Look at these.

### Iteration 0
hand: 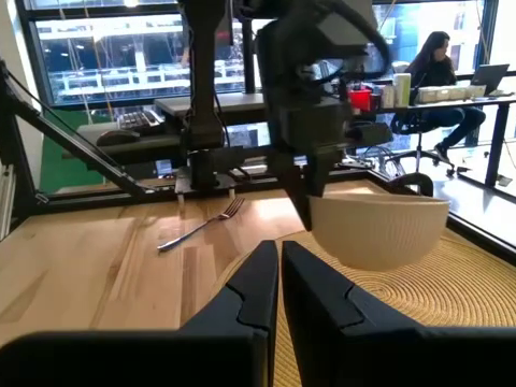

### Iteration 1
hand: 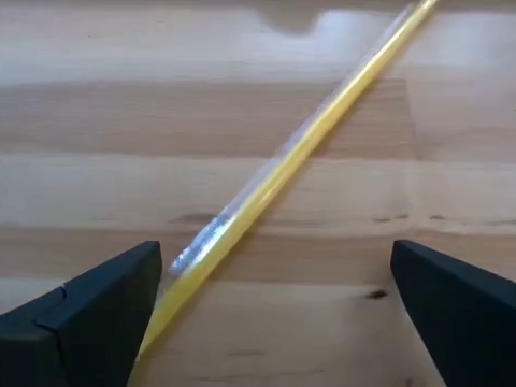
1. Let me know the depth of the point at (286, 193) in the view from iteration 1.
About 12.2cm.
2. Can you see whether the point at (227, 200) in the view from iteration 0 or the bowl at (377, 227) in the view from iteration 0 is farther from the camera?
The point at (227, 200) in the view from iteration 0 is the more distant one.
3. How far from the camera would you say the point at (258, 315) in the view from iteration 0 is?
It's about 6.2cm away.
